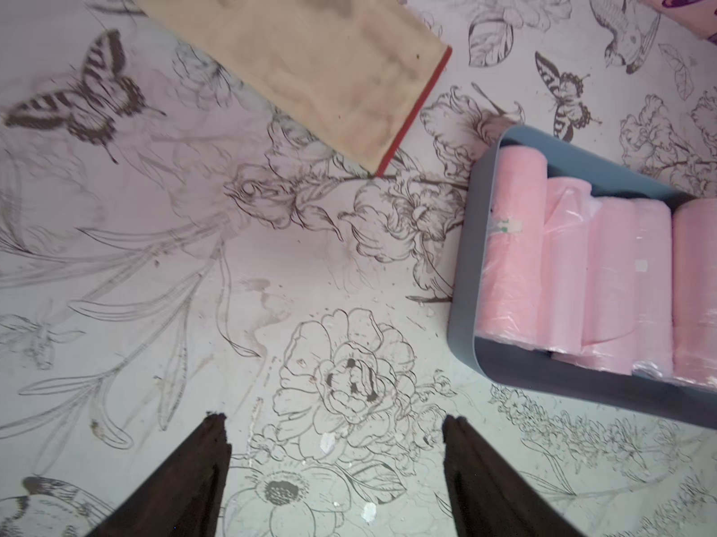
Query: The spot at pixel (310, 154): more than 100 millimeters from the lens or not? Reply YES or NO.
Result: YES.
Query: The spot at pixel (158, 380) further away than the box near (463, 303)? Reply YES or NO.
Result: NO.
Query: Estimate depth: the spot at pixel (317, 302).
Result: Approx. 222 millimeters.
Query: Under 270 millimeters from the camera, the spot at pixel (117, 142)? Reply YES or NO.
Result: YES.
Query: How far is the spot at pixel (45, 506) from where the picture was taken?
Result: Approx. 166 millimeters.
Query: Compute the depth of the spot at pixel (569, 499) in camera coordinates.
Result: Approx. 271 millimeters.
Query: Depth reading at the spot at pixel (158, 356)?
Result: Approx. 189 millimeters.
